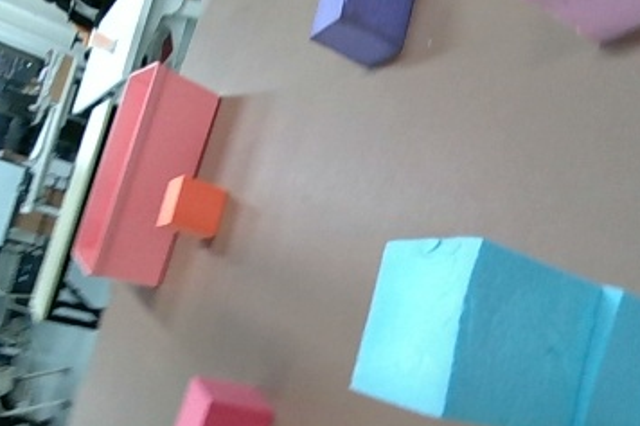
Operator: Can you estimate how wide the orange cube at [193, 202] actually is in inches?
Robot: 3.2 inches.
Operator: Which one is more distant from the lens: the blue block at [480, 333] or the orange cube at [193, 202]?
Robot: The orange cube.
